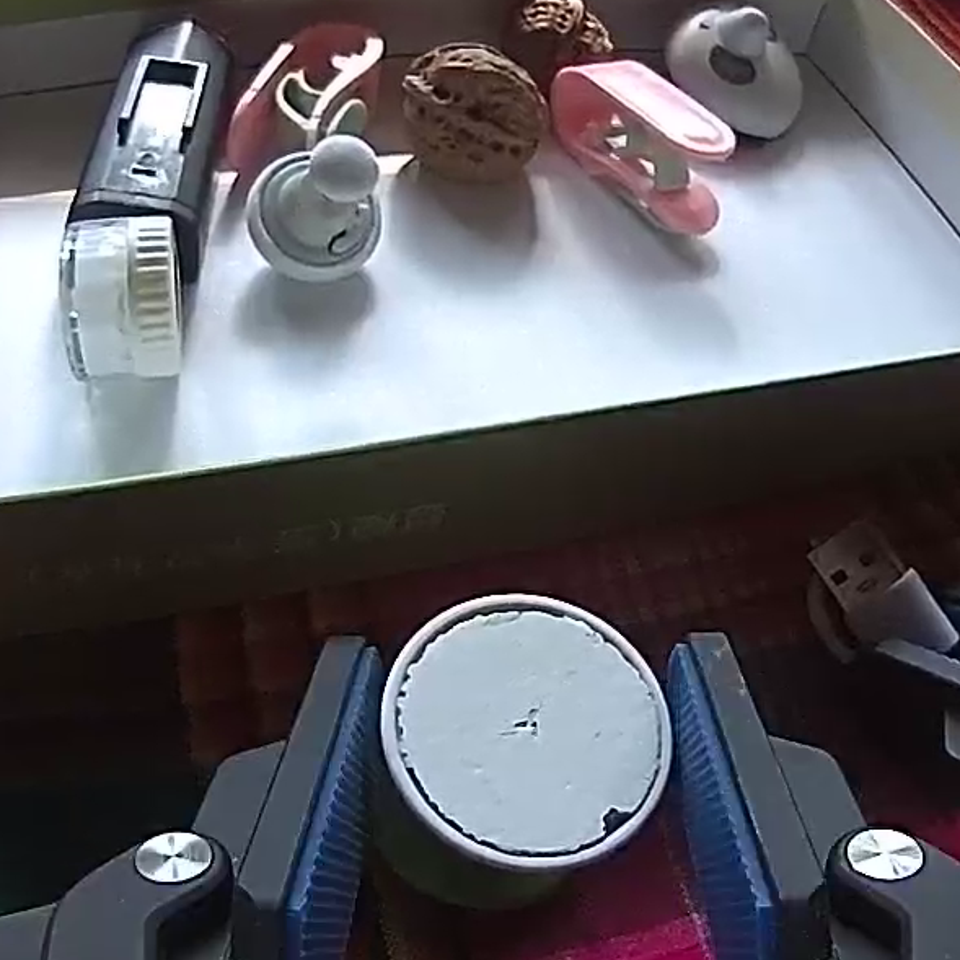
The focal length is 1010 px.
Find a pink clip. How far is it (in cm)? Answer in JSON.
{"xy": [625, 121], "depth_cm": 21.4}
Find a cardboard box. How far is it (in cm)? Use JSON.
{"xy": [535, 370], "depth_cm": 18.7}
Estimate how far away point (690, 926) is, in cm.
12.7
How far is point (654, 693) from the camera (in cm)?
11.6
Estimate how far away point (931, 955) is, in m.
0.064
